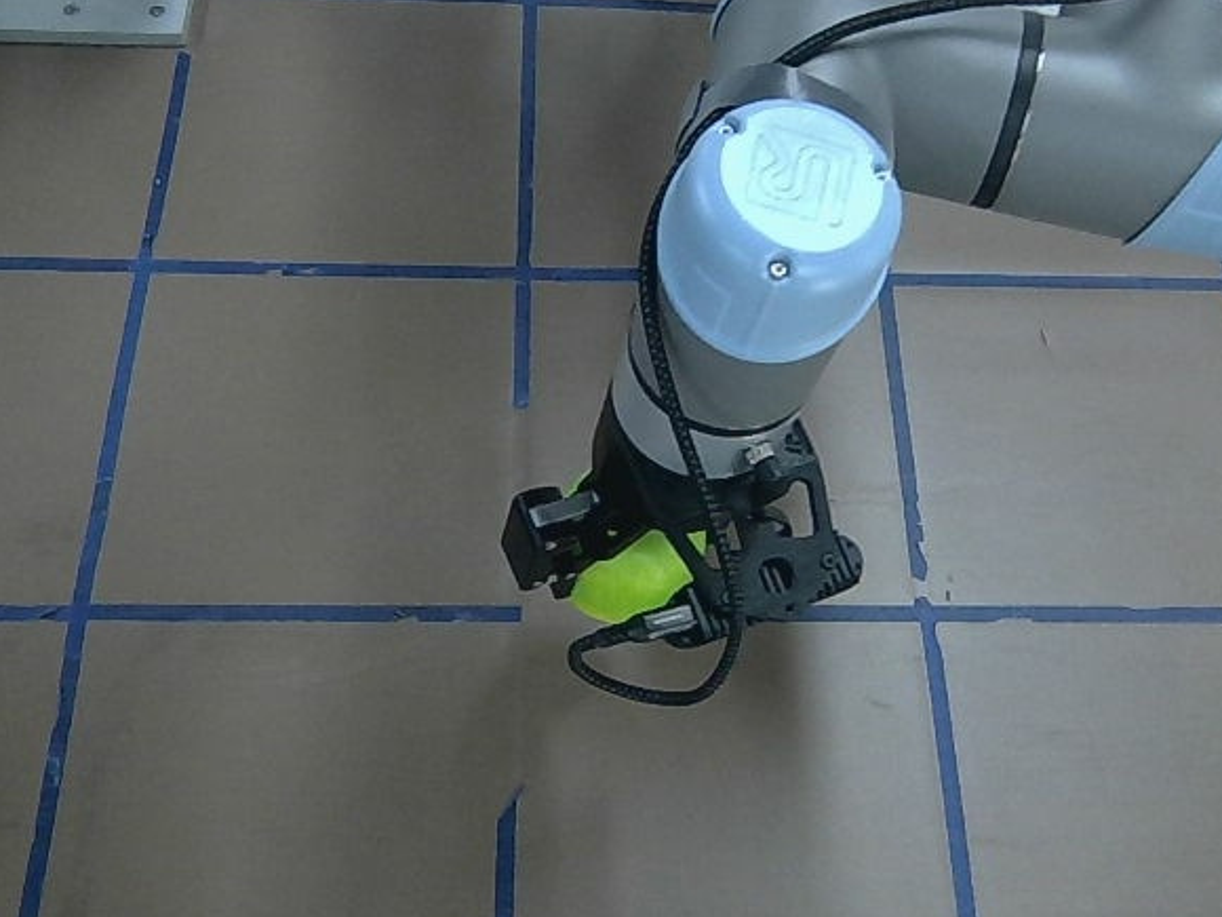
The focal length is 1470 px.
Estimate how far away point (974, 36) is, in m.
0.53
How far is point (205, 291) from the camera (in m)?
0.95
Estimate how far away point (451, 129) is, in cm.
102.8
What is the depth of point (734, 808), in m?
0.80
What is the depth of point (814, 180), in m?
0.47
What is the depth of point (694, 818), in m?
0.80
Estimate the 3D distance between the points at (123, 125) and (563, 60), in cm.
31.1
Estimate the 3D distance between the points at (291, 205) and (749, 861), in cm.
51.8
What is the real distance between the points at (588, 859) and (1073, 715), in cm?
28.7
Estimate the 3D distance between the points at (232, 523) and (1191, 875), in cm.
57.7
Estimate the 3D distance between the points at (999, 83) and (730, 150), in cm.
12.0
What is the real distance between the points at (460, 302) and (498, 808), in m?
0.33
